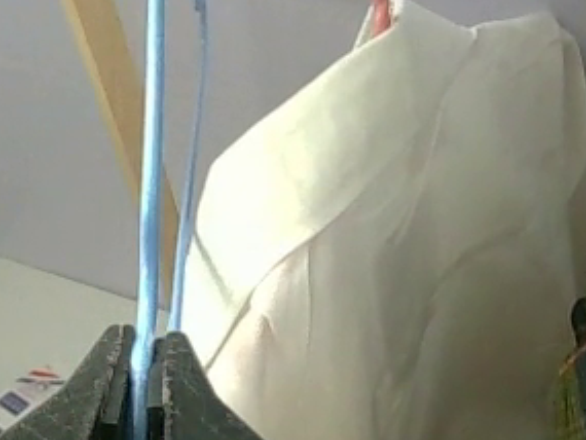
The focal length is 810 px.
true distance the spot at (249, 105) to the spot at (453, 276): 270 mm
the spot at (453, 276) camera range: 371 mm
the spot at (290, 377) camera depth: 251 mm
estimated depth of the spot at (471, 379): 445 mm
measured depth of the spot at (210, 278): 266 mm
